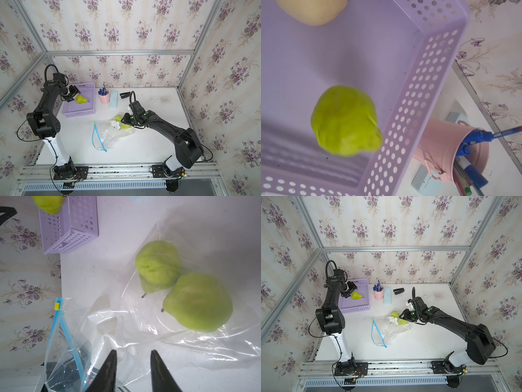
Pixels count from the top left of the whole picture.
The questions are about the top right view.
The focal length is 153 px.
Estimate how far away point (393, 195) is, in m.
0.22
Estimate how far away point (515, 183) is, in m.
0.61
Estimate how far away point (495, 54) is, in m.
0.31
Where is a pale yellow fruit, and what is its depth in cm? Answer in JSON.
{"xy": [309, 1], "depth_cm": 16.1}
